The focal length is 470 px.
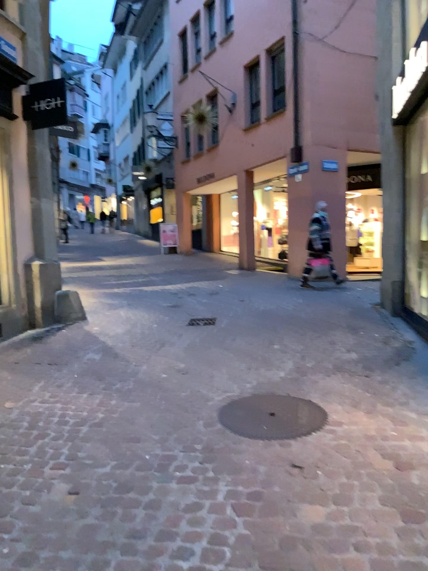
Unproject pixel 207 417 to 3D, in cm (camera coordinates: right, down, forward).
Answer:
(-4, 90, 312)

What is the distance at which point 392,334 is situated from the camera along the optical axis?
16.2 ft

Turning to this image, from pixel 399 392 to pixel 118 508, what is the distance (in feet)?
6.95

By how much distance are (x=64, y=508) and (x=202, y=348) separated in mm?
2545

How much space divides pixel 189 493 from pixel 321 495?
24.1 inches

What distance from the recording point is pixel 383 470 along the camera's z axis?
233cm

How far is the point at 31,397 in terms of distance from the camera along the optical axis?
3.60 meters

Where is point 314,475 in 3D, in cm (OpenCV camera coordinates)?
(50, 96, 234)

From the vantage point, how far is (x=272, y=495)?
219 cm

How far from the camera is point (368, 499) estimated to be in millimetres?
2104

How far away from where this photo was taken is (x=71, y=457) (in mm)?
2660

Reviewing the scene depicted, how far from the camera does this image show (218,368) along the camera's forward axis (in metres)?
4.09

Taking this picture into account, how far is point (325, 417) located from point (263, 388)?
679 millimetres

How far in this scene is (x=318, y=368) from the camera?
3.97m

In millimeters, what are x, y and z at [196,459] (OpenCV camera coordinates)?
(-92, 976, 2574)

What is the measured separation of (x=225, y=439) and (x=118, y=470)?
2.11ft

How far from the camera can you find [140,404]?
3.39 metres
